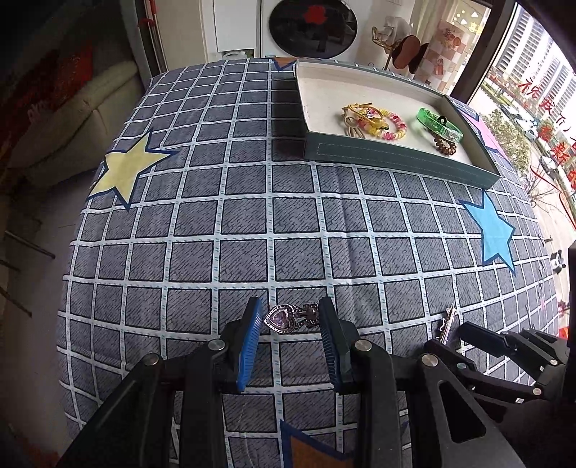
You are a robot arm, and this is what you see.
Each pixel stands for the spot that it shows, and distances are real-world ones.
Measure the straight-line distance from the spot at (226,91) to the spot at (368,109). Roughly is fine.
approximately 20 cm
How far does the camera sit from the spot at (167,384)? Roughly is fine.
approximately 6 cm
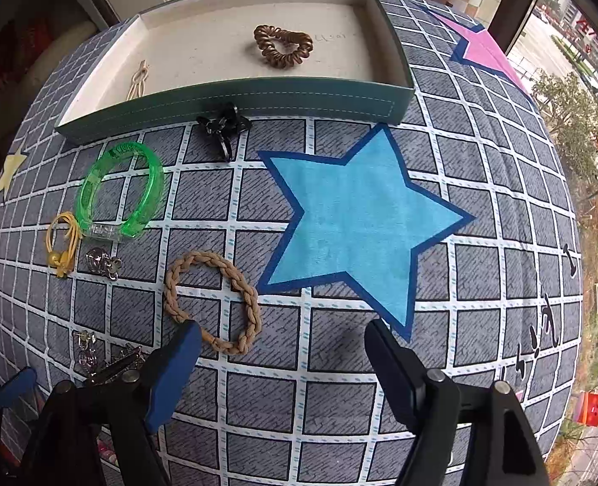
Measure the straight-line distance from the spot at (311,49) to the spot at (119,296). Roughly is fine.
approximately 22 cm
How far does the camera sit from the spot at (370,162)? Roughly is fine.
approximately 15 cm
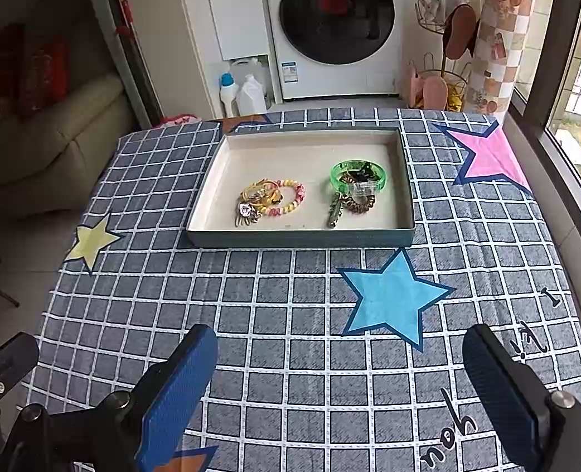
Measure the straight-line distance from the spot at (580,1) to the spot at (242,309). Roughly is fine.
approximately 129 cm
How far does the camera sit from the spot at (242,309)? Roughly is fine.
approximately 39 cm
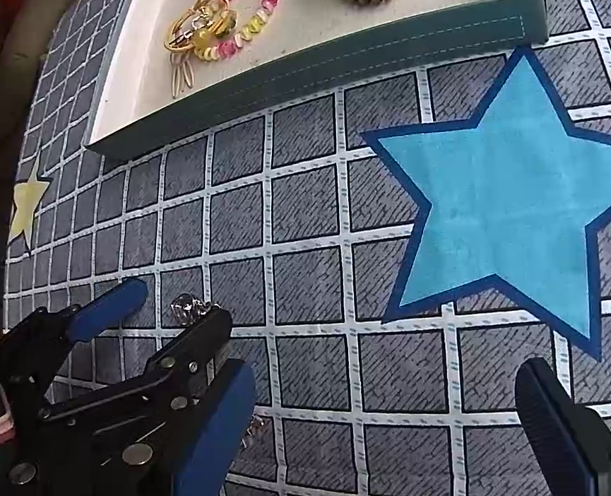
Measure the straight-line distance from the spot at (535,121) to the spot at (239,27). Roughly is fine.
approximately 19 cm
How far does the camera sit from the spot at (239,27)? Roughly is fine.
approximately 25 cm
